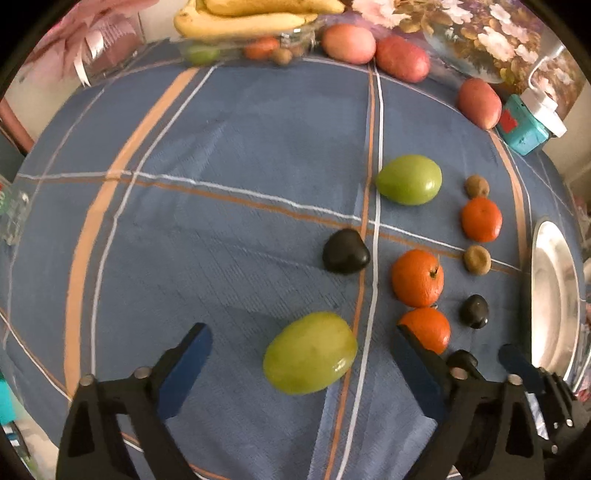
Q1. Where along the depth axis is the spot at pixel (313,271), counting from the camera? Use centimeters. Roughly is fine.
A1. 14

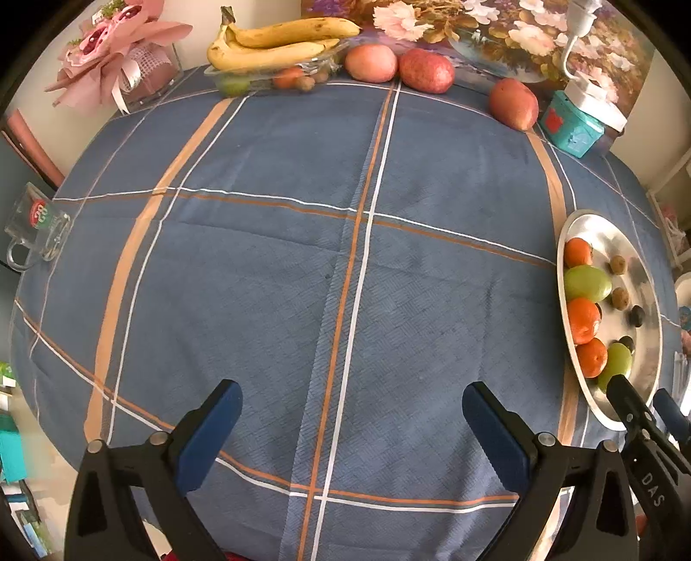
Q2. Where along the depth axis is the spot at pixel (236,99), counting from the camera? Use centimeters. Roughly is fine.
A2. 26

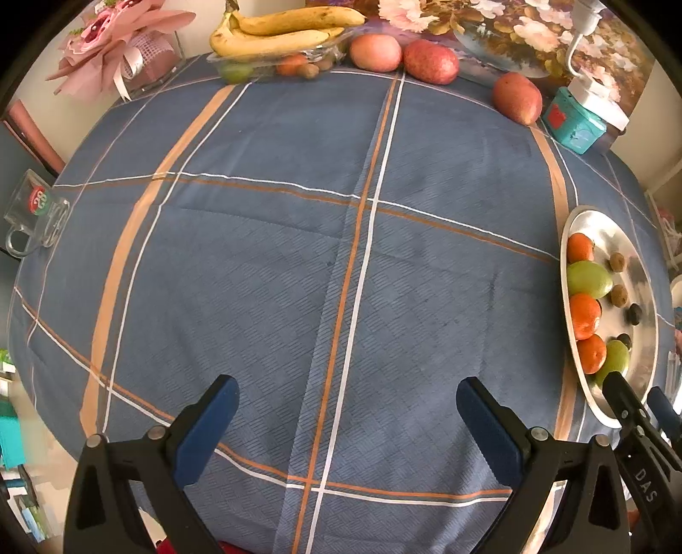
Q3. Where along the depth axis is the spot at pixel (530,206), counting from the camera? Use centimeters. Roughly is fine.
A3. 20

